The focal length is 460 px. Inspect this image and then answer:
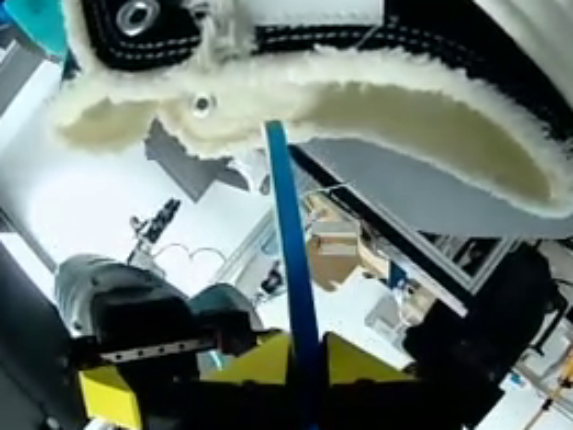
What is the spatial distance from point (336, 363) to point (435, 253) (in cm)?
132.7

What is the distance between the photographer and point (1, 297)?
2769 millimetres

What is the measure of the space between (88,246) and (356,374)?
3.323 m

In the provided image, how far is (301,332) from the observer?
97 millimetres

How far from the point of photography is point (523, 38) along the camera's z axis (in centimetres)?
9.1

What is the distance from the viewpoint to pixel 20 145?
3.052 metres

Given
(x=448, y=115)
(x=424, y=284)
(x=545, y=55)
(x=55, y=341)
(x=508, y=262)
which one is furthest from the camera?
(x=55, y=341)

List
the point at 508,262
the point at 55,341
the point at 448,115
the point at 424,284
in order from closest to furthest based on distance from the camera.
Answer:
the point at 448,115
the point at 424,284
the point at 508,262
the point at 55,341

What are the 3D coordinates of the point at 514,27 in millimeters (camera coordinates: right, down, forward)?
(53, -42, 90)

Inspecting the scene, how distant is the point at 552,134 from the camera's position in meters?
0.096

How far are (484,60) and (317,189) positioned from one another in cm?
132.9

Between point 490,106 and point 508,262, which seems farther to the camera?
point 508,262

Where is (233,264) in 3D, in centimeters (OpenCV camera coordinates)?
(-16.4, 15.6, 144.0)

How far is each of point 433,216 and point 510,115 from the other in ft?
1.320

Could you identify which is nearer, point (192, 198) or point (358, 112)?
point (358, 112)

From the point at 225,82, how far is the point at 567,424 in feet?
11.753

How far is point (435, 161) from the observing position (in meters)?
0.151

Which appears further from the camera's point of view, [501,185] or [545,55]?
[501,185]

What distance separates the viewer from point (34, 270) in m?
2.769

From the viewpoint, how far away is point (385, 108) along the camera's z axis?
0.483 feet

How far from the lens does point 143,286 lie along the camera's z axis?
369mm

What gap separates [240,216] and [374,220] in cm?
198.2

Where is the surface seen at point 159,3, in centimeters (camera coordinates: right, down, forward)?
(-3.2, -5.2, 10.4)
